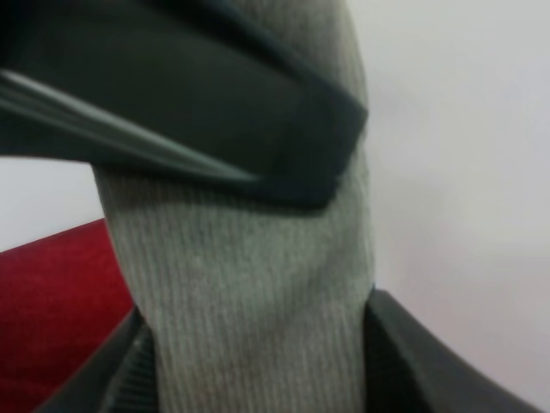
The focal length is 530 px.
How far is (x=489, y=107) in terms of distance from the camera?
341 millimetres

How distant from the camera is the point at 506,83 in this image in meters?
0.33

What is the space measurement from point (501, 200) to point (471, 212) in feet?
0.07

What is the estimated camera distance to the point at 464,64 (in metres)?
0.34

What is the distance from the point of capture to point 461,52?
1.106 feet

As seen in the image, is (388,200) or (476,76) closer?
(476,76)

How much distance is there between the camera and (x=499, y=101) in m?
0.34

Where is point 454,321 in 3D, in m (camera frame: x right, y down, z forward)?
(0.134, 0.080, 0.410)

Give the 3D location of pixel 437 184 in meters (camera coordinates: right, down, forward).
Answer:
(0.111, -0.023, 0.374)

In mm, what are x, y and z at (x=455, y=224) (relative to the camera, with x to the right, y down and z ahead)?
(125, 6, 381)

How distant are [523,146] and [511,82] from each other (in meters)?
0.04

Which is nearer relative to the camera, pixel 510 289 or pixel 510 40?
pixel 510 40

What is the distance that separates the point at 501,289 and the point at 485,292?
0.43 inches

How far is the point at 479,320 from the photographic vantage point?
1.314ft

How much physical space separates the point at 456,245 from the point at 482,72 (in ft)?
0.40

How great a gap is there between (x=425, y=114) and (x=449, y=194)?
0.06m

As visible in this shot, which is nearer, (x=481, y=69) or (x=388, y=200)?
(x=481, y=69)

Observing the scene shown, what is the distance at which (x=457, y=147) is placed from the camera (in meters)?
0.36

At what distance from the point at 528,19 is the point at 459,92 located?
2.22 inches

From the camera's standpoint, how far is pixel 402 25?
346 mm

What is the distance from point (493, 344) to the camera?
402 mm
